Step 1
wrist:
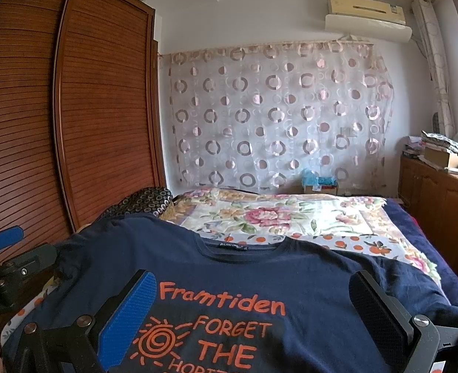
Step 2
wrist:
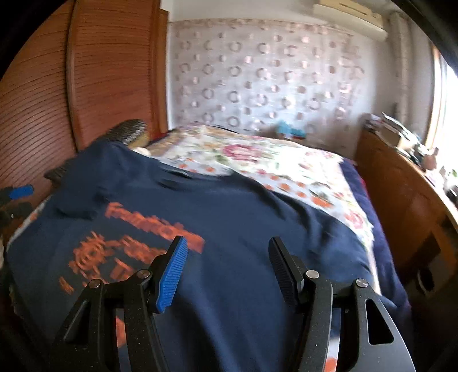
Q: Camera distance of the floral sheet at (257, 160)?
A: approx. 970 millimeters
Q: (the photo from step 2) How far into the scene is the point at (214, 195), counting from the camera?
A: approx. 305 millimeters
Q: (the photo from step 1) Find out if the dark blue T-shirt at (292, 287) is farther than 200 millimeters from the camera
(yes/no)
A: yes
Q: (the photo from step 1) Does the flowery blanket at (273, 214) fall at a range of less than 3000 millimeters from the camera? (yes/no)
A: yes
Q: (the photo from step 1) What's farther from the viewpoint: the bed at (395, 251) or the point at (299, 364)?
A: the bed at (395, 251)
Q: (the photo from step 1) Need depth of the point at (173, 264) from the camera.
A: approx. 396 millimeters
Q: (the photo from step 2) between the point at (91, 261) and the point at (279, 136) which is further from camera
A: the point at (279, 136)
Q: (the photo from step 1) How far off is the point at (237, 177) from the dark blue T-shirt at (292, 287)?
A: approx. 1969 millimeters
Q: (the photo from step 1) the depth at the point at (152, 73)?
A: approx. 1320 millimeters
